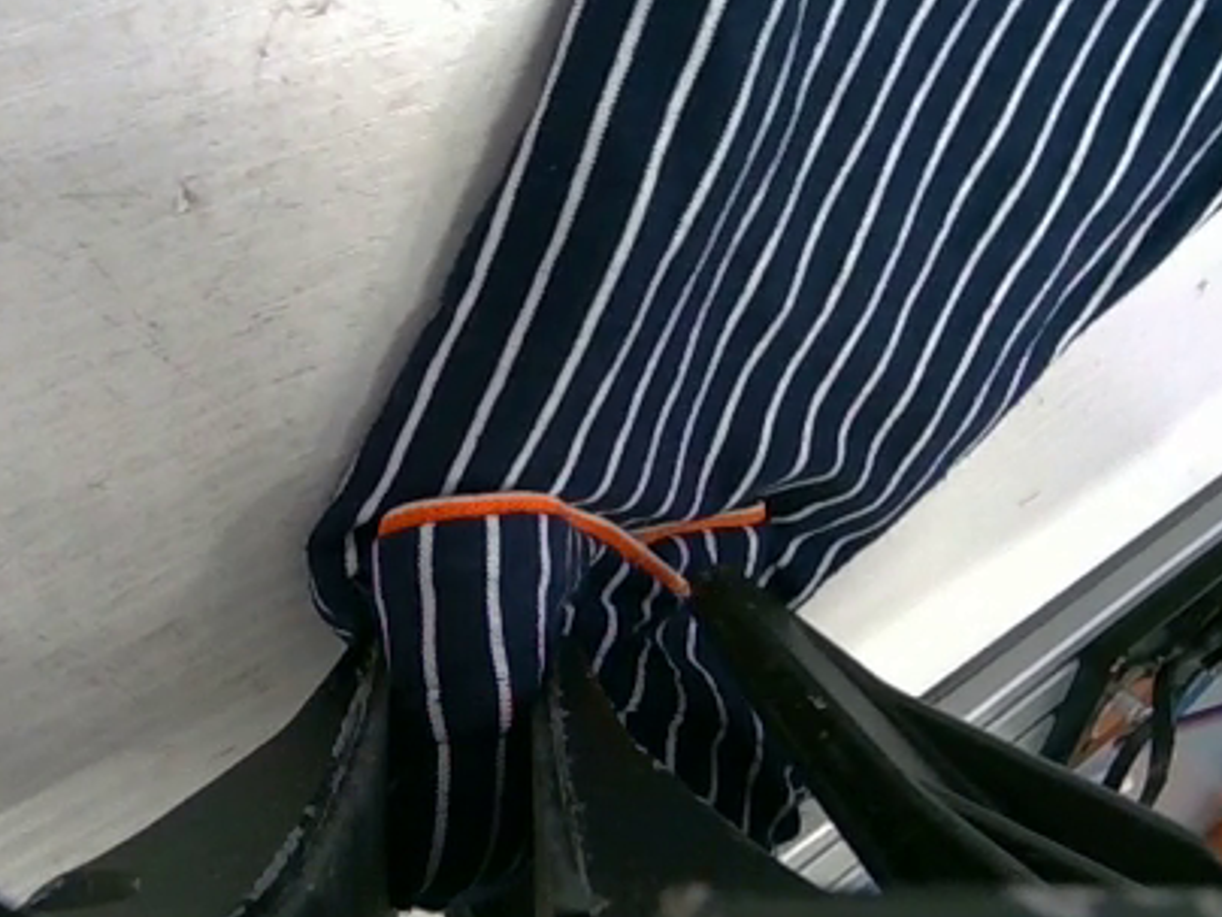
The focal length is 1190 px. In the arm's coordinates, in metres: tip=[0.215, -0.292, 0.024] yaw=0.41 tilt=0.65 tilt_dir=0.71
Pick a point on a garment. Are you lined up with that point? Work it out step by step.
Garment: at (924, 49)
Spot straight below the gripper: (423, 595)
Error right in the picture ≈ 0.070 m
Error up in the picture ≈ 0.059 m
Picture right, in the arm's axes = (cos(yaw), sin(yaw)) = (cos(0.41), sin(0.41)) = (0.917, 0.399)
Picture up, in the arm's axes = (-sin(yaw), cos(yaw)) = (-0.399, 0.917)
Move = error right * picture right + error up * picture up = 0.070 * (0.917, 0.399) + 0.059 * (-0.399, 0.917) = (0.041, 0.082) m
Target = tip + move = (0.215, -0.292) + (0.041, 0.082) = (0.256, -0.210) m
Distance to move = sqrt(0.041^2 + 0.082^2) = 0.092 m
Lined up (within 0.02 m)? 0.092 >= 0.02, so no
